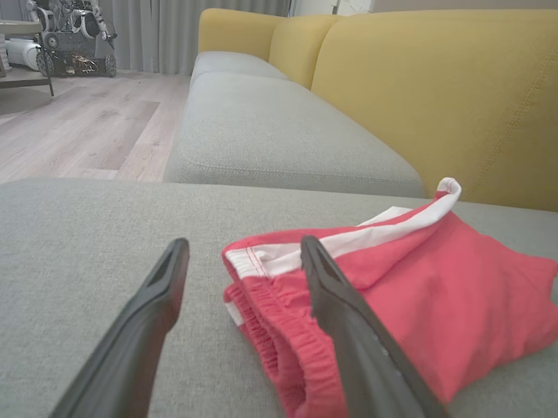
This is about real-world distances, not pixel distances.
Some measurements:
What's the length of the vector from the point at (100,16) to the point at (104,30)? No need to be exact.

12 centimetres

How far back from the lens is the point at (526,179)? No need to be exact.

60 centimetres

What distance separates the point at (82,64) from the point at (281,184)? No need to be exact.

293 centimetres

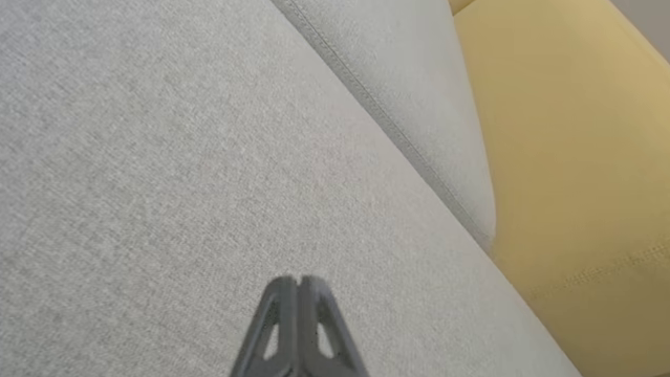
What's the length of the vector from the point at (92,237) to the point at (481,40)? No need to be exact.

136 centimetres

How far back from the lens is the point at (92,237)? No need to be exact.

17 centimetres

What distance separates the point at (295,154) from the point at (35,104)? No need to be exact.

15 centimetres

